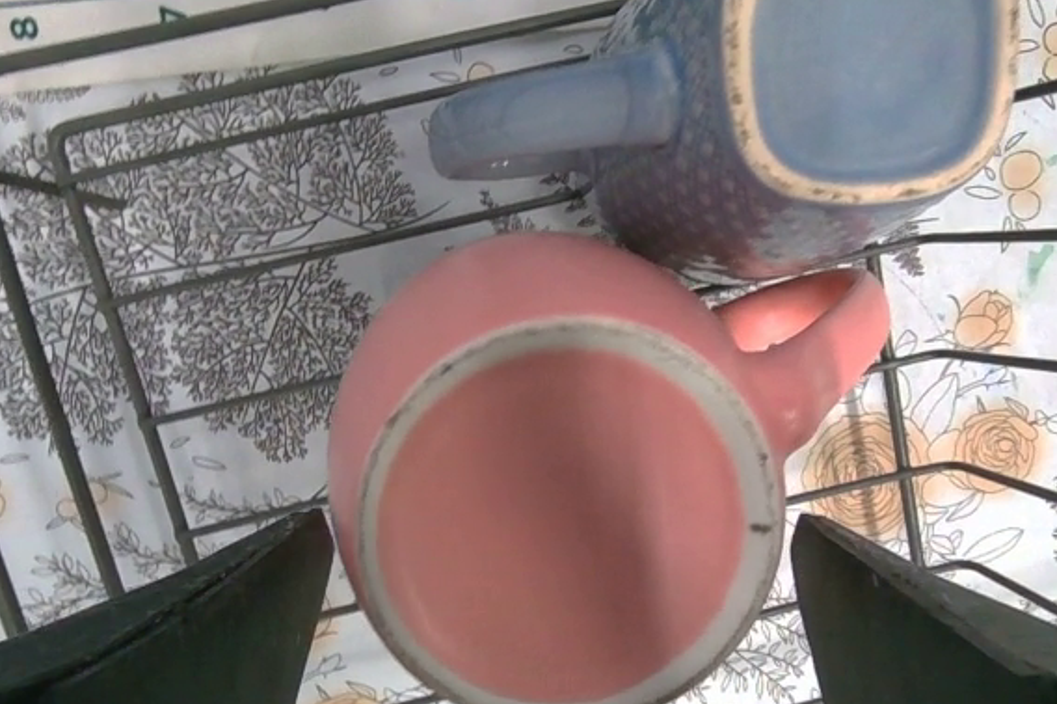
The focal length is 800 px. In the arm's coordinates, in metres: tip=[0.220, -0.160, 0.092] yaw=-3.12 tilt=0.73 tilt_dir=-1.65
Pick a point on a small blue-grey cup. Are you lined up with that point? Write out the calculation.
Small blue-grey cup: pixel (784, 105)
Going straight down, the gripper lands at: (554, 532)
Offset right in the image ≈ 0.030 m
Offset up in the image ≈ 0.069 m
Image right, in the arm's axes = (cos(yaw), sin(yaw)) = (cos(-3.12), sin(-3.12)) = (-1.000, -0.022)
Image up, in the arm's axes = (-sin(yaw), cos(yaw)) = (0.022, -1.000)
Move = offset right × image right + offset up × image up = 0.030 × (-1.000, -0.022) + 0.069 × (0.022, -1.000) = (-0.028, -0.070) m
Goal = tip + move = (0.220, -0.160) + (-0.028, -0.070) = (0.192, -0.230) m
Length of the move = √((-0.028)² + (-0.070)²) = 0.075 m
Lined up (within 0.02 m)? 0.075 ≥ 0.02, so no
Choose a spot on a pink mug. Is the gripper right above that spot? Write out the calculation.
Pink mug: pixel (575, 418)
Going straight down, the gripper lands at: (554, 532)
Offset right in the image ≈ 0.001 m
Offset up in the image ≈ 0.026 m
Image right, in the arm's axes = (cos(yaw), sin(yaw)) = (cos(-3.12), sin(-3.12)) = (-1.000, -0.022)
Image up, in the arm's axes = (-sin(yaw), cos(yaw)) = (0.022, -1.000)
Move = offset right × image right + offset up × image up = 0.001 × (-1.000, -0.022) + 0.026 × (0.022, -1.000) = (0.000, -0.026) m
Goal = tip + move = (0.220, -0.160) + (0.000, -0.026) = (0.220, -0.186) m
Length of the move = √(0.000² + (-0.026)²) = 0.026 m
Lined up (within 0.02 m)? 0.026 ≥ 0.02, so no
